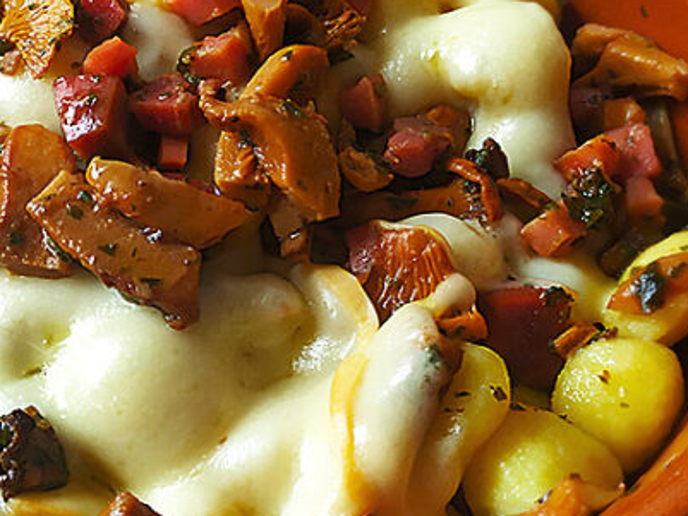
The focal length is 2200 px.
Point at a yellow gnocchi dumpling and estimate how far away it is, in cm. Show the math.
Pixel: (536, 465)
Endpoints: (462, 480), (609, 450)
Apparent size = sqrt((609 - 462)**2 + (480 - 450)**2) = 150 px
Real size ~ 2.2 cm
Depth = focal length * real size / apparent size = 2200 * 2.2 / 150 = 32.3 cm
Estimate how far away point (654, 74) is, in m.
0.37
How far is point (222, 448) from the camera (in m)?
0.33
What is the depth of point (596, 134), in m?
0.37
